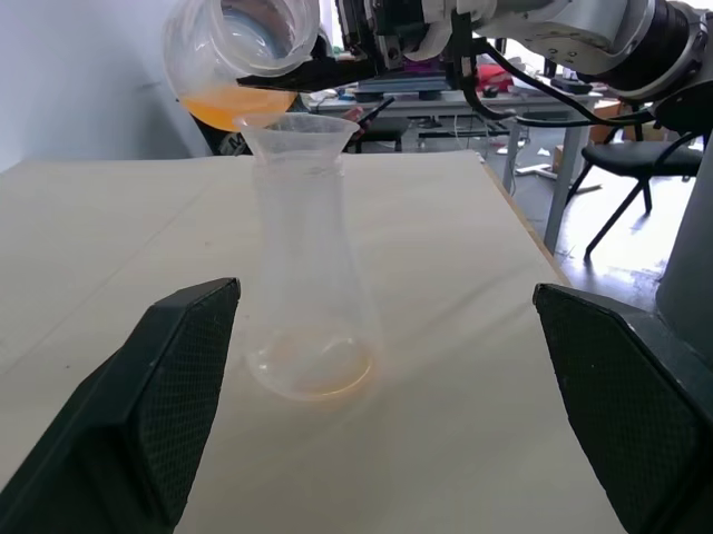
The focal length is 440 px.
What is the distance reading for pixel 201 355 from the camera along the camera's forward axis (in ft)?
0.247

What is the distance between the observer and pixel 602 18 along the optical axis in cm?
26.4

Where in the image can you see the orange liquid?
[235, 107]

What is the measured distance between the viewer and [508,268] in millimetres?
387

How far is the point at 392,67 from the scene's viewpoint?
10.06 inches

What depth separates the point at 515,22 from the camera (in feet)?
0.868

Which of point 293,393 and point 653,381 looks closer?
point 653,381

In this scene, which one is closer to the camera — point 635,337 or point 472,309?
point 635,337

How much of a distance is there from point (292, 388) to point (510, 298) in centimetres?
18.5

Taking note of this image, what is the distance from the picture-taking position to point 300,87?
0.260 m

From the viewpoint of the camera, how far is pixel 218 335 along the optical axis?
0.085m

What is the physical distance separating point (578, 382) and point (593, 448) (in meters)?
0.012

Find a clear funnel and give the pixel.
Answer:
(299, 136)

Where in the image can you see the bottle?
[308, 300]

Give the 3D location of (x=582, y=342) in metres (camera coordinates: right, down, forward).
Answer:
(0.042, 0.014, 0.081)

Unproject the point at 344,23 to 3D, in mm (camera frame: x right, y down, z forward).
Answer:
(-6, -139, 249)

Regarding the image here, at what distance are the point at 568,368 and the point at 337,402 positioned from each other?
18.9 cm

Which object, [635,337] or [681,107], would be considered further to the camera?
[681,107]

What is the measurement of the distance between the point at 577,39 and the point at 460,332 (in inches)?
8.05

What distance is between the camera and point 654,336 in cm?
6.7
